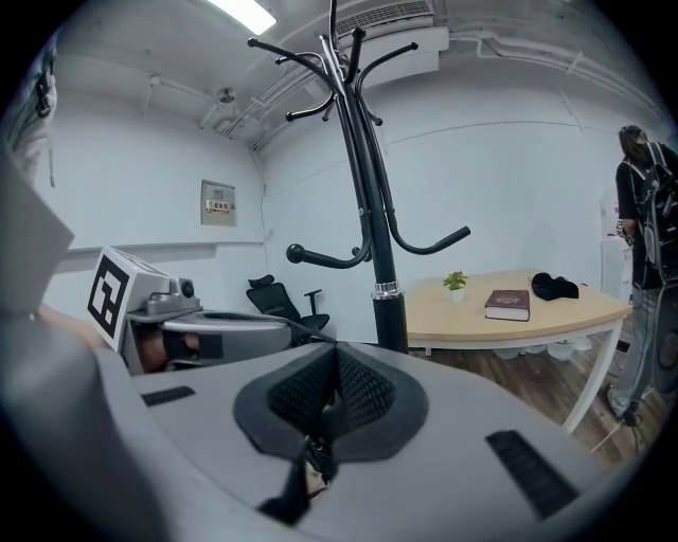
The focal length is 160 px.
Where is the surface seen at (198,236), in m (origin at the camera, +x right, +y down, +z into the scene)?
(-1.478, -0.314, 1.347)

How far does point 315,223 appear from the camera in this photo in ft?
5.816

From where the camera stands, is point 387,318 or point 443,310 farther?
point 443,310

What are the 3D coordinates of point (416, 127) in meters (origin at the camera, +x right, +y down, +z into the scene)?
(0.763, -1.371, 1.188)

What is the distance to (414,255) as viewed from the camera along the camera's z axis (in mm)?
1347

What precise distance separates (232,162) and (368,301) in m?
2.483

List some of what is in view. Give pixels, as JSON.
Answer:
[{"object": "umbrella", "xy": [291, 490]}]

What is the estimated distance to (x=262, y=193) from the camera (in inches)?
83.88

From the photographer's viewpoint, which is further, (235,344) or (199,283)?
(199,283)

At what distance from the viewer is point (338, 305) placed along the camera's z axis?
5.642ft

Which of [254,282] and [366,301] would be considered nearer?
[366,301]

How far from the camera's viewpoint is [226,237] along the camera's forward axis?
5.371ft

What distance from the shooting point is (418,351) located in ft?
4.490

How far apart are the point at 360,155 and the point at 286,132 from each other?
8.334 ft

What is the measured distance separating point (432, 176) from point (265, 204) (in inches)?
83.21

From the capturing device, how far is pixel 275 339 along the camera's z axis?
11.5cm

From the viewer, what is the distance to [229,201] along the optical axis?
168.8cm

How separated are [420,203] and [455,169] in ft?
1.512
